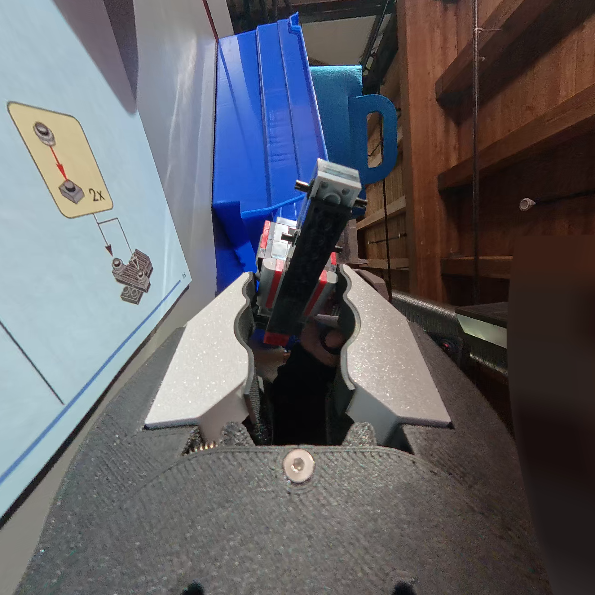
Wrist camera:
Work out how far the lego assembly at pixel (309, 254) is from the camera's viewpoint. Report lengths in feet. Use a full sentence.
Judging by eye, the lego assembly at pixel (309, 254) is 0.4 feet from the camera.
Determine whether point (491, 491) is positioned farther from the camera than point (390, 2).
No
Please identify which of point (345, 173) and point (495, 283) is nearest the camera. Use a full sentence.
Of point (345, 173) and point (495, 283), nearest the camera position is point (345, 173).
From the camera's point of view, is point (172, 210) more than 1.1 feet away?
No
